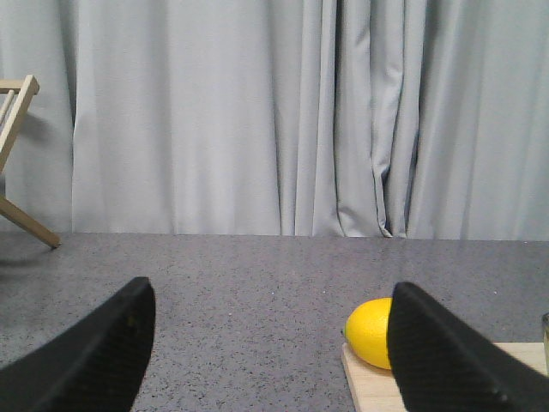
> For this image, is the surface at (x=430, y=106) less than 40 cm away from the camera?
No
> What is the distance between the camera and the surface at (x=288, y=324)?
About 52.3 cm
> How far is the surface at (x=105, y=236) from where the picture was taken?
About 75.9 cm
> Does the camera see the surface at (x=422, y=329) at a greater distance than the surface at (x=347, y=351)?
No
